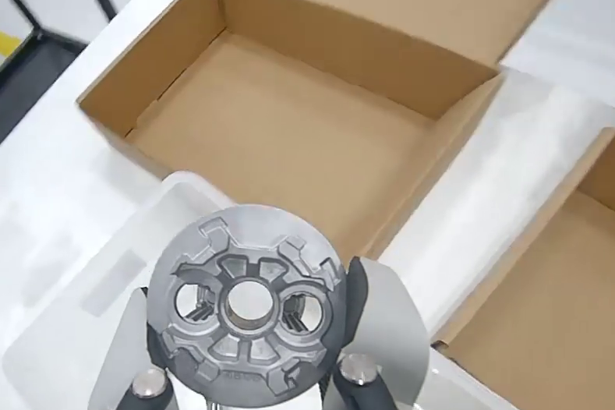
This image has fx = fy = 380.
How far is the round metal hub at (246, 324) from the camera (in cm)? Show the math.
Actual span ≈ 5.8 cm
Endpoints: (246, 206), (246, 406)
Span in the image = 406 − 206 = 200 px
Depth = focal length × actual span / span in the image = 380 × 5.8 / 200 = 11.0 cm
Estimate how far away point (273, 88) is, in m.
0.41
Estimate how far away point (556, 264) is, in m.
0.30
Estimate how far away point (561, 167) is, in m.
0.32
